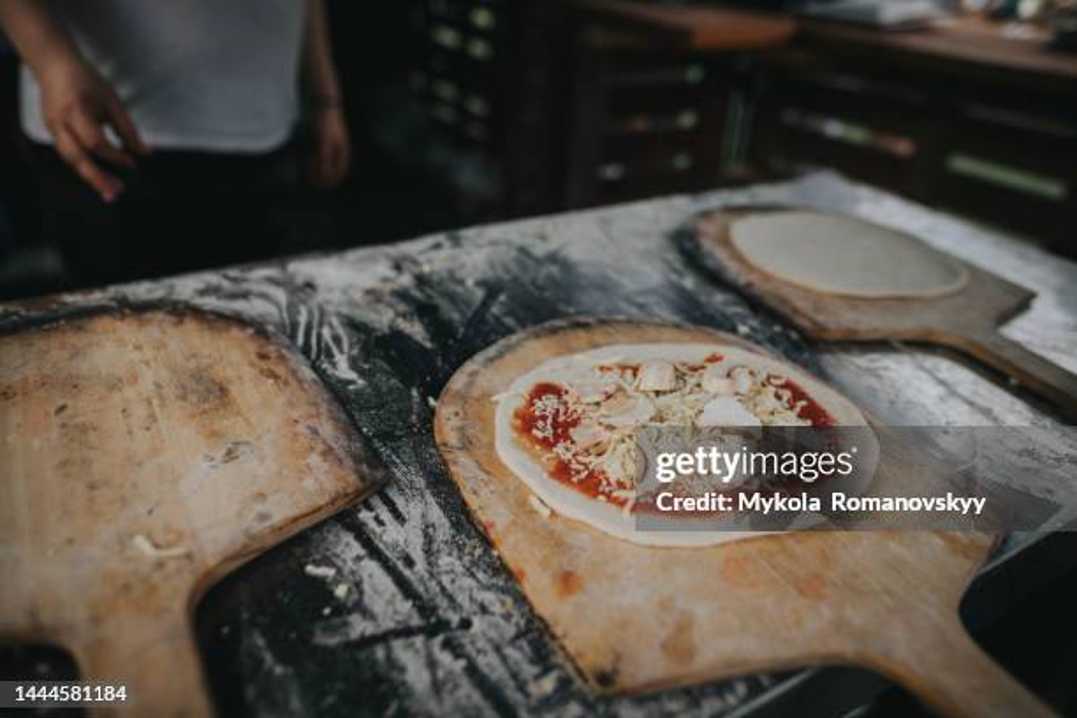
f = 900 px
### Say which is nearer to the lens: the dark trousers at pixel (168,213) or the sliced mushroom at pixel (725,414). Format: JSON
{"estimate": "sliced mushroom"}

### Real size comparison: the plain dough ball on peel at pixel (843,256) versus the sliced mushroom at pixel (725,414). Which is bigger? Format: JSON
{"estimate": "plain dough ball on peel"}

